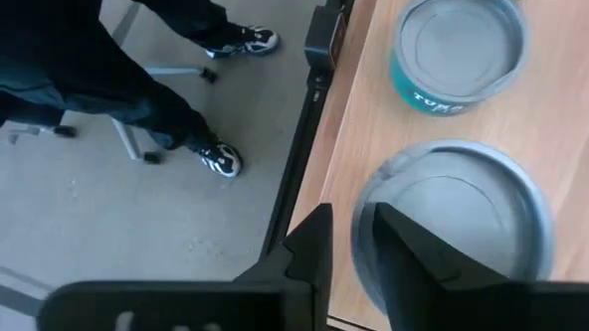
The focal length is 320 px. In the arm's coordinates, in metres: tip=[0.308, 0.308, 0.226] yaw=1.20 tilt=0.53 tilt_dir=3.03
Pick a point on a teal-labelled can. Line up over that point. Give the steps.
Teal-labelled can: at (460, 52)
Going straight down, the gripper lands at: (353, 218)
Error right in the picture ≈ 0.053 m
Error up in the picture ≈ 0.082 m
Picture right, in the arm's axes = (cos(yaw), sin(yaw)) = (cos(1.20), sin(1.20)) = (0.362, 0.932)
Picture up, in the arm's axes = (-sin(yaw), cos(yaw)) = (-0.932, 0.362)
Move = error right · picture right + error up · picture up = 0.053 · (0.362, 0.932) + 0.082 · (-0.932, 0.362) = (-0.057, 0.079) m
Target = tip + move = (0.308, 0.308) + (-0.057, 0.079) = (0.251, 0.387) m
Length of the move = √((-0.057)² + 0.079²) = 0.097 m
Lined up before moving (within 0.02 m)? 0.097 ≥ 0.02, so no
